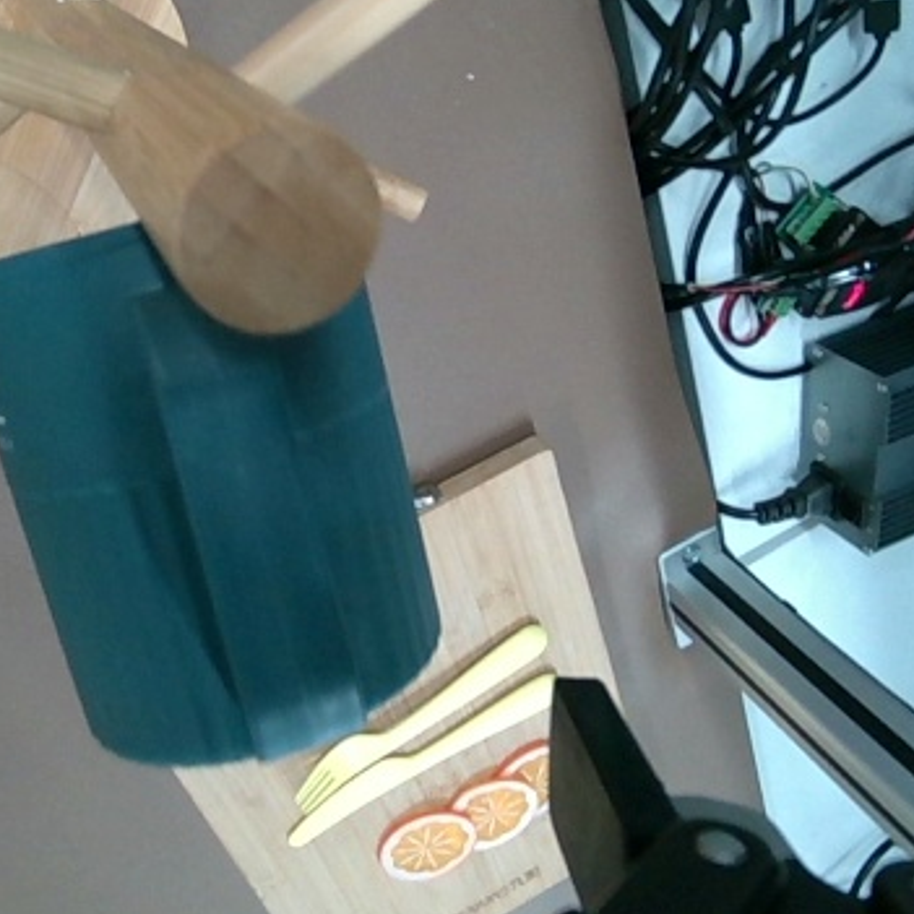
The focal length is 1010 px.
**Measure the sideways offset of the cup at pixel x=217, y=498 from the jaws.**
Left by 0.1 inches

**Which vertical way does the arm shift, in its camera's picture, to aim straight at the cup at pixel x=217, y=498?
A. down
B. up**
B

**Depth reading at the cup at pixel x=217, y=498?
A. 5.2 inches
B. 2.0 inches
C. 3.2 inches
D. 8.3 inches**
A

